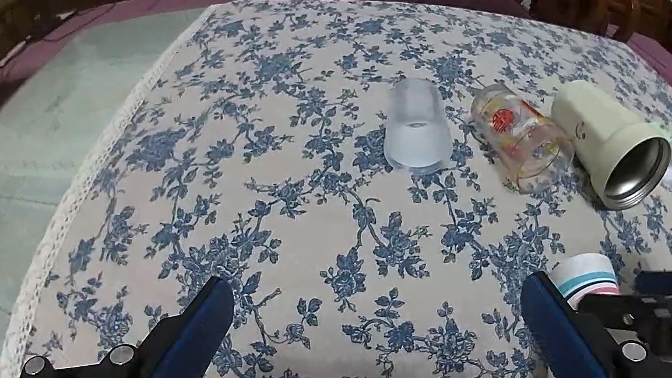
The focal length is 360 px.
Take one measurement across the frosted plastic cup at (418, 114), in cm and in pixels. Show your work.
True span ≈ 9.5 cm
Endpoints: (418, 78), (418, 174)
Apparent span = 174 - 78 = 96 px
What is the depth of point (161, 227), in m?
0.26
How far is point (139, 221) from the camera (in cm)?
25.7
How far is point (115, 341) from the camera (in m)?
0.18
